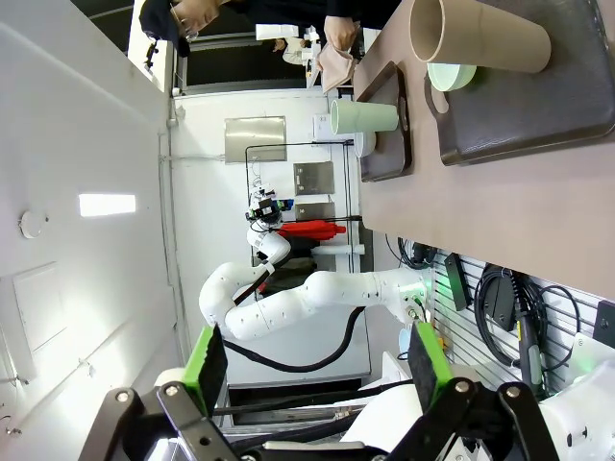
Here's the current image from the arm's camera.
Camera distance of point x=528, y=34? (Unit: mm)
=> approximately 282 millimetres
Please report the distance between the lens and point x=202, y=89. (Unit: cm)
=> approximately 409.2 centimetres
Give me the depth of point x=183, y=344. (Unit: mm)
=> approximately 4049 millimetres
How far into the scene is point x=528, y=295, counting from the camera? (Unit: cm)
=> approximately 56.5 centimetres
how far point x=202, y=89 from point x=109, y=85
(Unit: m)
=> approximately 1.797 metres
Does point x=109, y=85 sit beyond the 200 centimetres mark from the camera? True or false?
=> true
